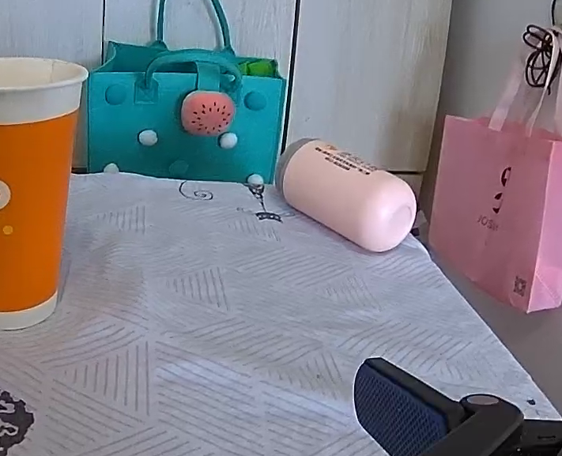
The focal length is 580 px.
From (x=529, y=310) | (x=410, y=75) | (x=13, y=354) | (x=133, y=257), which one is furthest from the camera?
(x=410, y=75)

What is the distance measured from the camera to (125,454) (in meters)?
0.22

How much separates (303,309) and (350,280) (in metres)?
0.06

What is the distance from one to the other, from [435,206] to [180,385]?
34.39 inches

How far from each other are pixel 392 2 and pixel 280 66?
0.27 metres

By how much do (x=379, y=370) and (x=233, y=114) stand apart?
76.2cm

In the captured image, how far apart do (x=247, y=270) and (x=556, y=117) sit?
0.67 m

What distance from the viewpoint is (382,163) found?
1220 millimetres

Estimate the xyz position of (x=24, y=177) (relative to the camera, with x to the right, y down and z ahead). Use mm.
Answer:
(-115, -23, 247)

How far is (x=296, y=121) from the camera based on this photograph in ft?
3.65

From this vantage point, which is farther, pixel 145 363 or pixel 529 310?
pixel 529 310

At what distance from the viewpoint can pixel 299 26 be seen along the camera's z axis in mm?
1039

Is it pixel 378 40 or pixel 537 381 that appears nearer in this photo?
pixel 537 381

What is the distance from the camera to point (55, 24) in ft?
2.93

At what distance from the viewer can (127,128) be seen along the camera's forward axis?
82.4 centimetres

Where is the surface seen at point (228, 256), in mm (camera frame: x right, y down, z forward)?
(-36, 19, 402)

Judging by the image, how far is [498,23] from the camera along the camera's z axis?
102.8 centimetres

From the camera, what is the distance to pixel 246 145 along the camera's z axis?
0.89 metres

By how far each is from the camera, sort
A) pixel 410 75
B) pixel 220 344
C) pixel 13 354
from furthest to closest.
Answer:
pixel 410 75
pixel 220 344
pixel 13 354

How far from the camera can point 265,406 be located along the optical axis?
0.27 meters

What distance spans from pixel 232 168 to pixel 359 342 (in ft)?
1.97

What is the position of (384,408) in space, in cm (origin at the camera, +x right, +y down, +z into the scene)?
(2.3, 3.8, 11.9)

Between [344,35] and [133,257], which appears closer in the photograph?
[133,257]
